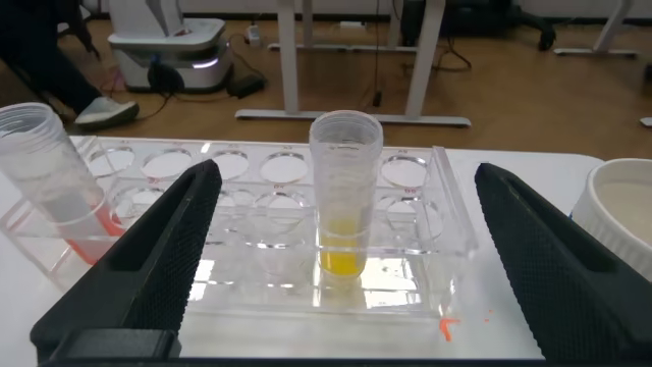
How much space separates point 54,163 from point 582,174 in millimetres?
393

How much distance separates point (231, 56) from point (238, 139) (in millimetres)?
816

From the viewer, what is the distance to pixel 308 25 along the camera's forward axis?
7.418 feet

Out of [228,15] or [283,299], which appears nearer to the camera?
[283,299]

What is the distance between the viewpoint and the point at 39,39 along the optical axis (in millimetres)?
1405

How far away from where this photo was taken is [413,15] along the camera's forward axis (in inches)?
92.95

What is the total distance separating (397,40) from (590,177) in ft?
8.283

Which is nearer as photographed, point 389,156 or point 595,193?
point 595,193

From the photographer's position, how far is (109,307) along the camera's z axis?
3.18 inches

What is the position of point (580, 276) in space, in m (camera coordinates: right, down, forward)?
(0.066, 0.023, 0.085)

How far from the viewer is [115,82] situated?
6.564ft

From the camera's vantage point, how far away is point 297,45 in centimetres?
242.6

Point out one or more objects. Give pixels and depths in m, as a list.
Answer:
- paper cup [620, 208]: 0.168 m
- yellow tube [344, 194]: 0.144 m

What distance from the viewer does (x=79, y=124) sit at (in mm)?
1548

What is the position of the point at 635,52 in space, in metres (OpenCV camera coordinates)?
(2.213, -0.953, 2.328)

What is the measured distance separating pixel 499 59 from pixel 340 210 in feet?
8.447

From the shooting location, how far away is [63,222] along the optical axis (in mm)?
169

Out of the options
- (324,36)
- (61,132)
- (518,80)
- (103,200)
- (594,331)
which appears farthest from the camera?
(324,36)
